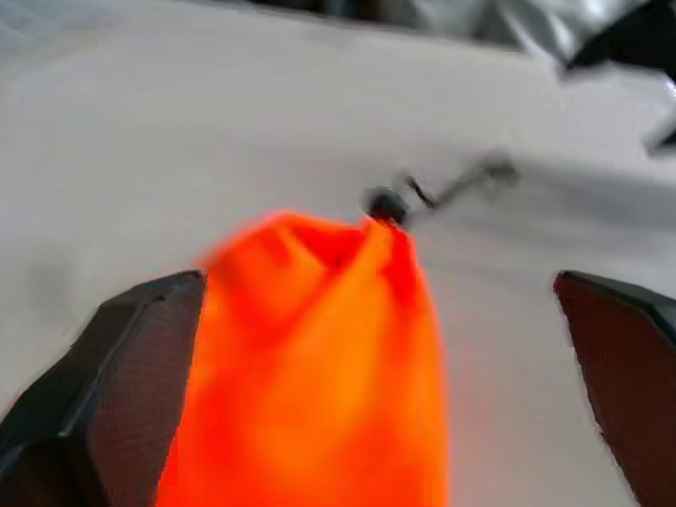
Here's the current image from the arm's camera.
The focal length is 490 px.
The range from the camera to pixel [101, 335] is 6.9 centimetres.
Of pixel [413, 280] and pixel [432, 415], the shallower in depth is pixel [432, 415].
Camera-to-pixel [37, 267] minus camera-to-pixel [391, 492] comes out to 6.6 centimetres.
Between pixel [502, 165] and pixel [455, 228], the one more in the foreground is pixel [455, 228].
